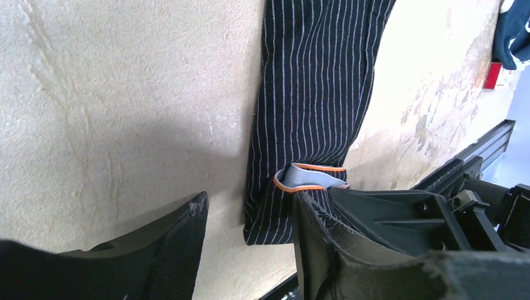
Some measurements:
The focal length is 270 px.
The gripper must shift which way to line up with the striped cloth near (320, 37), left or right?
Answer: right
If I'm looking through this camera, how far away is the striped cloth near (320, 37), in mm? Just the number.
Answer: 165
